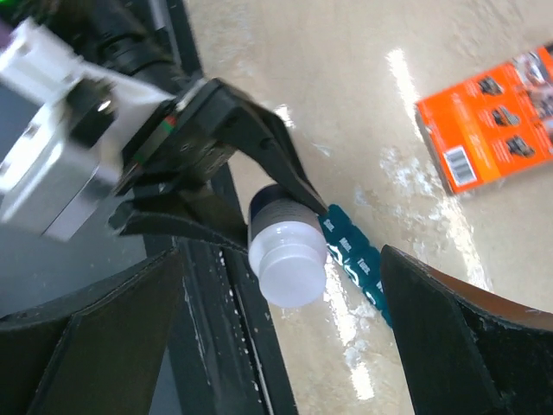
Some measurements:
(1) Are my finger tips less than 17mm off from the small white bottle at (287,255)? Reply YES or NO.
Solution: NO.
